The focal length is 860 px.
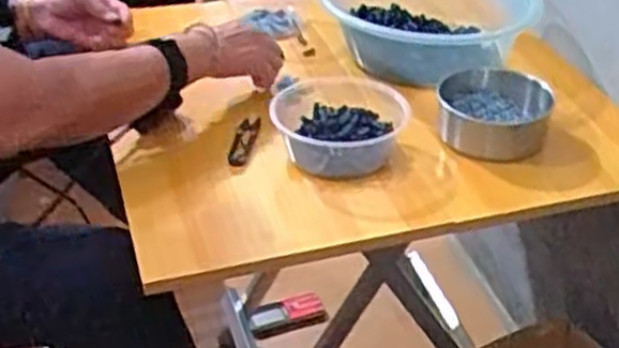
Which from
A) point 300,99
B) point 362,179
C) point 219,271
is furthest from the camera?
point 300,99

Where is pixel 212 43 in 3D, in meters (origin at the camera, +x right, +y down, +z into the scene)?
(-0.112, -0.154, 1.059)

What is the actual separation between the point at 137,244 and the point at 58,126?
0.18 metres

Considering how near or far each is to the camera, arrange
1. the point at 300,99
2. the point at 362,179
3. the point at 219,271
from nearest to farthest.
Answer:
the point at 219,271 < the point at 362,179 < the point at 300,99

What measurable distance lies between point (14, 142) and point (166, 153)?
159 mm

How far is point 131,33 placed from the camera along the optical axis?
48.33 inches

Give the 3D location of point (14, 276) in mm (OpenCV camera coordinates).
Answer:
(-317, 114, 990)

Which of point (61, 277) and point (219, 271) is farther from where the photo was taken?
point (61, 277)

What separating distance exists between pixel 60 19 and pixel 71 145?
0.30 metres

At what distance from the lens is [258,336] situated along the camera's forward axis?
58.68 inches

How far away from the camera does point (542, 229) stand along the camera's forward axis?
142.8cm

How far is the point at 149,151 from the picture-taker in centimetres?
103.0

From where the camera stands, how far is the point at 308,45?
4.020 ft

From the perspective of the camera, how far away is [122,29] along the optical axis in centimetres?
122.9

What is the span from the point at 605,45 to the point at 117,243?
0.67m

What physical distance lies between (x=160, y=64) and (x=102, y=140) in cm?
11.8

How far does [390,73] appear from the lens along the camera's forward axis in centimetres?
114.3

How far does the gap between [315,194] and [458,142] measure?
0.597 feet

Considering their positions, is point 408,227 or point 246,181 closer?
point 408,227

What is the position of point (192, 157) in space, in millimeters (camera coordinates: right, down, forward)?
(-134, -18, 1038)

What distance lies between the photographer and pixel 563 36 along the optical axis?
1.26m

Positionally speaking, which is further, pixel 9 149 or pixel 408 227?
pixel 9 149

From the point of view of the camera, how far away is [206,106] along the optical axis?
109.8cm
